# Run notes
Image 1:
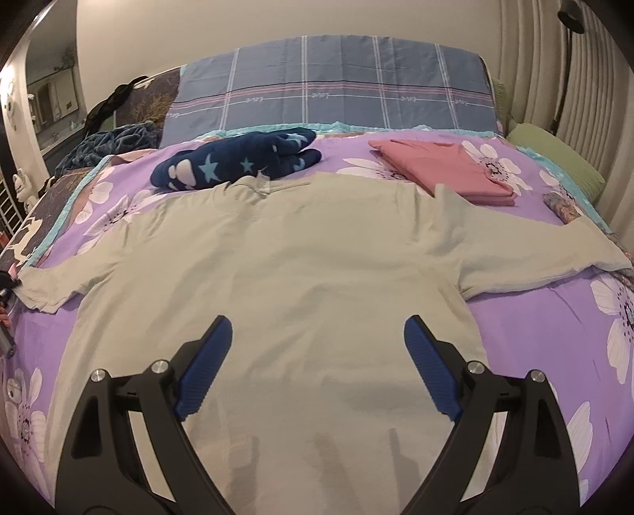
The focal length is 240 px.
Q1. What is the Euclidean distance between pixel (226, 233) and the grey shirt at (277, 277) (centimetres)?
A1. 10.3 centimeters

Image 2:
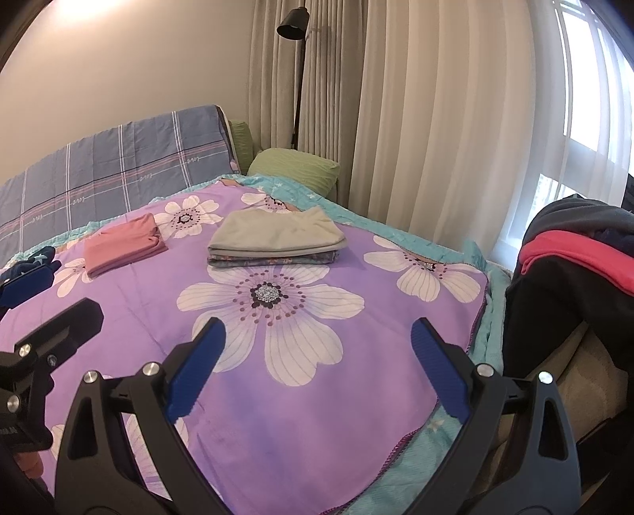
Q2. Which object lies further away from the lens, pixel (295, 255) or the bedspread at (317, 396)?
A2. pixel (295, 255)

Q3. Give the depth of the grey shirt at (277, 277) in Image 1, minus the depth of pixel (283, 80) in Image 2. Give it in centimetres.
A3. -85.4 centimeters

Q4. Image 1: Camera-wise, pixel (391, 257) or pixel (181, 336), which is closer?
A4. pixel (181, 336)

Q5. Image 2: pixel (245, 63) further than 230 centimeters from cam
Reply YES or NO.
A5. NO

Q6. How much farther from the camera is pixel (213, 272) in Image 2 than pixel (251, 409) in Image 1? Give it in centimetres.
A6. 21.1 centimeters

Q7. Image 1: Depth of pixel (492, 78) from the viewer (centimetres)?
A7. 77.2 centimeters

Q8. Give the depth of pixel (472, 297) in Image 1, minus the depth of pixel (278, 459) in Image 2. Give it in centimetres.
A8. 4.2 centimeters

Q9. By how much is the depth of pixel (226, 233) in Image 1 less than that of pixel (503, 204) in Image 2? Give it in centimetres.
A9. 28.0 centimeters

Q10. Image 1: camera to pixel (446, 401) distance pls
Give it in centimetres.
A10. 6.7 centimeters

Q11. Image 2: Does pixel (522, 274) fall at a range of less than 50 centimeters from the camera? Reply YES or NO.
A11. YES

